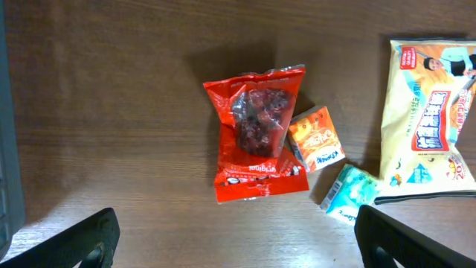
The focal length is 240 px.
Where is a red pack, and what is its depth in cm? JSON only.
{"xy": [262, 171], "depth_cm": 27.0}
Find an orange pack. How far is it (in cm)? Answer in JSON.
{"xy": [314, 141], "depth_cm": 30.1}
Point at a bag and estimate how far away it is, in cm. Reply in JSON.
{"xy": [432, 88], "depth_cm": 30.4}
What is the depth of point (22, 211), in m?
0.28
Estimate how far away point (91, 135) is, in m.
0.28
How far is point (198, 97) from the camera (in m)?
0.29
